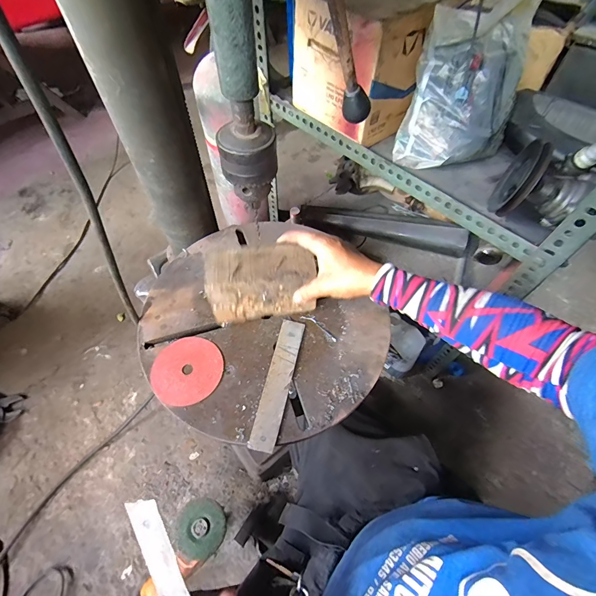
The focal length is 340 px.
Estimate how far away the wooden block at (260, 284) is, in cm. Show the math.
Opposite edges: (203, 286), (317, 272)
Actual size: about 17.3 cm
Apparent size = sqrt((317 - 203)^2 + (286 - 272)^2) = 115 px
Distance from the camera = focal length * actual size / apparent size = 340 * 17.3 / 115 = 51.1 cm
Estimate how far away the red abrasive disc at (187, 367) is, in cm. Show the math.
Opposite edges: (149, 371), (223, 371)
Actual size: about 10.8 cm
Apparent size = 223 - 149 = 74 px
Distance from the camera = focal length * actual size / apparent size = 340 * 10.8 / 74 = 49.6 cm
